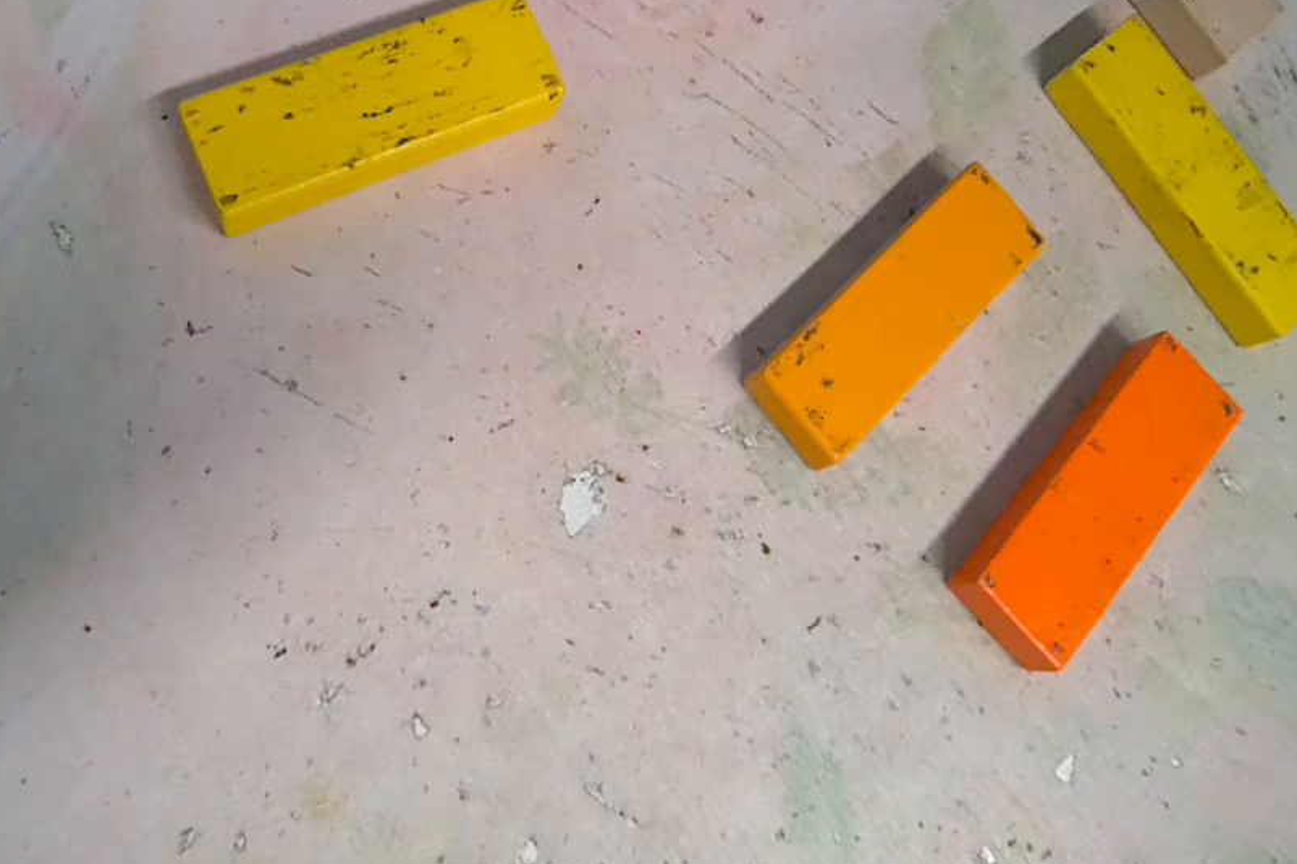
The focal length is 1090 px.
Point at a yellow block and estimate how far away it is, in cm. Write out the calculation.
Pixel: (440, 86)
Opposite edges: (203, 171), (545, 43)
Size in the image = √((545 - 203)² + (171 - 43)²) = 365 px
Physical size ≈ 8.7 cm
Depth = focal length × physical size / size in the image = 1090 × 8.7 / 365 = 26.0 cm
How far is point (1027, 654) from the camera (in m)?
0.266
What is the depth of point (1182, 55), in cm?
32.0
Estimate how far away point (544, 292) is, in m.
0.271
